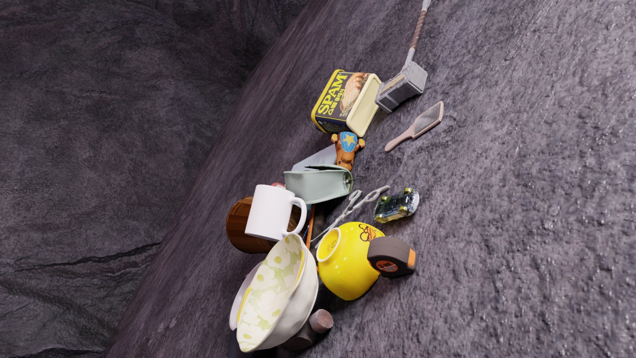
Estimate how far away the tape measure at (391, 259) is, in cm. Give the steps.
Edge pixels: (366, 257), (416, 257)
Physical size parallel to the image plane ~ 6.4 cm
Size in pixels = 416 - 366 = 50 px
Focal length ~ 460 px
Distance from the camera = focal length * physical size / size in pixels = 460 * 6.4 / 50 = 58.9 cm
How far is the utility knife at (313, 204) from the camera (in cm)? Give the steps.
Edge pixels: (310, 156), (311, 210)
Physical size parallel to the image plane ~ 12.0 cm
Size in pixels = sqrt((311 - 310)**2 + (210 - 156)**2) = 54 px
Distance from the camera = focal length * physical size / size in pixels = 460 * 12.0 / 54 = 102.2 cm
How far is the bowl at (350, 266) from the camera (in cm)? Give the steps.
Edge pixels: (351, 221), (351, 300)
Physical size parallel to the image plane ~ 11.8 cm
Size in pixels = 300 - 221 = 79 px
Distance from the camera = focal length * physical size / size in pixels = 460 * 11.8 / 79 = 68.7 cm
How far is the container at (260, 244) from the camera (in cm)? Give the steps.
Edge pixels: (225, 222), (298, 221)
Physical size parallel to the image plane ~ 15.6 cm
Size in pixels = sqrt((298 - 225)**2 + (222 - 221)**2) = 73 px
Distance from the camera = focal length * physical size / size in pixels = 460 * 15.6 / 73 = 98.3 cm
